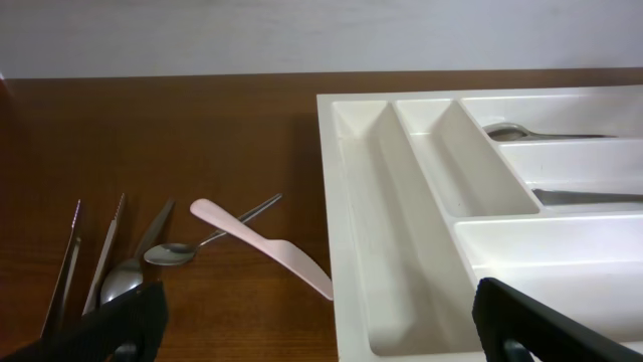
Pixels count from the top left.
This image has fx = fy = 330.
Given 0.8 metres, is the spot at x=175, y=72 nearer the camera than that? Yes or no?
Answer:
yes
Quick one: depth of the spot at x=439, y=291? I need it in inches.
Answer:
I'd say 9.9 inches.
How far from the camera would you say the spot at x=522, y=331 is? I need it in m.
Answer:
Depth: 0.073 metres.
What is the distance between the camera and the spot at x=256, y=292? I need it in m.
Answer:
The camera is 0.265 metres from the spot at x=256, y=292.
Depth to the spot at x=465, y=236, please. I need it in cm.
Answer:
About 25.8 centimetres from the camera.
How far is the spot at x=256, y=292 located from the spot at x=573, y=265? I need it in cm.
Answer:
I'd say 26.8 centimetres.
